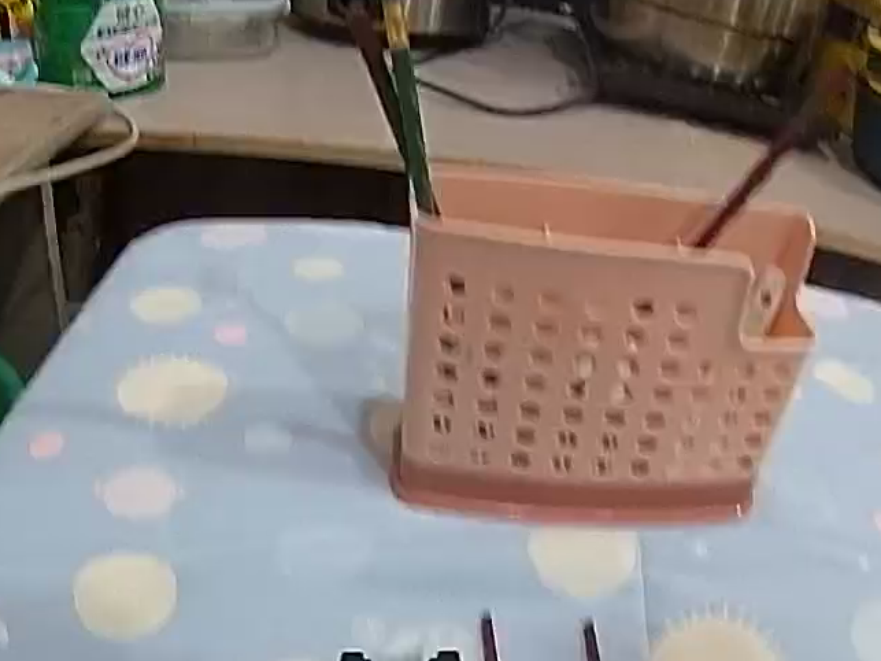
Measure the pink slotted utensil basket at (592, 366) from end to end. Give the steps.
Actual span ≈ 15.9 cm
Opposite edges: (589, 519), (622, 185)
Span in the image = sqrt((622 - 589)^2 + (519 - 185)^2) = 336 px
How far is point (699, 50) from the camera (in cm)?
76.5
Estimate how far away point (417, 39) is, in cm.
87.7
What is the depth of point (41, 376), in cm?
46.2
